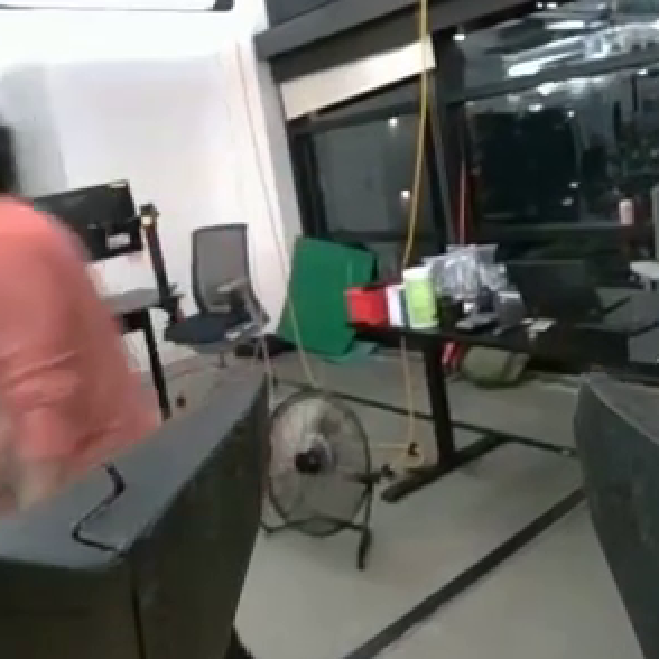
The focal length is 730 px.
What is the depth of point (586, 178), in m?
4.47
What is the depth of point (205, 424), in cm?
8.5
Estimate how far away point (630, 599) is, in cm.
8.7
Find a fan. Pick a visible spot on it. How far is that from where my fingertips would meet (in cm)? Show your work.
Where the fingertips would meet: pixel (429, 407), depth ~ 11.0 cm
Fan: pixel (323, 478), depth ~ 299.6 cm
Ahead = object depth - fingertip depth = 299.6 - 11.0 = 288.6 cm
Right of the fingertips ~ -16.9 cm
Down from the fingertips ~ 79.8 cm
Straight-line distance = sqrt(ahead**2 + right**2 + down**2) = sqrt(288.6**2 + (-16.9)**2 + 79.8**2) = 299.9 cm
